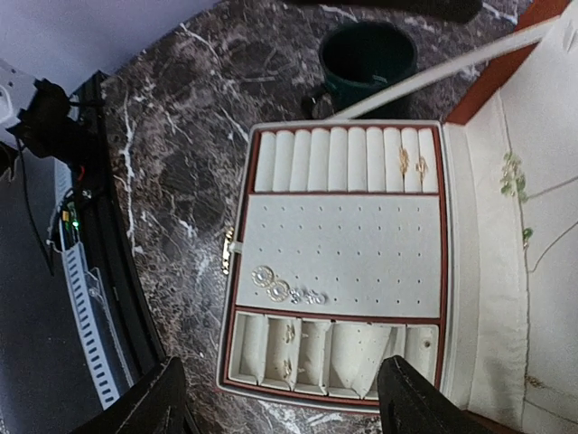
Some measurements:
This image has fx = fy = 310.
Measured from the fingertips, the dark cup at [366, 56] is 11.8 in away.
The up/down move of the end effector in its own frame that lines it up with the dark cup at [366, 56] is 4.5 in up.
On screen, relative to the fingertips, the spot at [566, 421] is lower.
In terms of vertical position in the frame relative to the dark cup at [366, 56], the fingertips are further down.
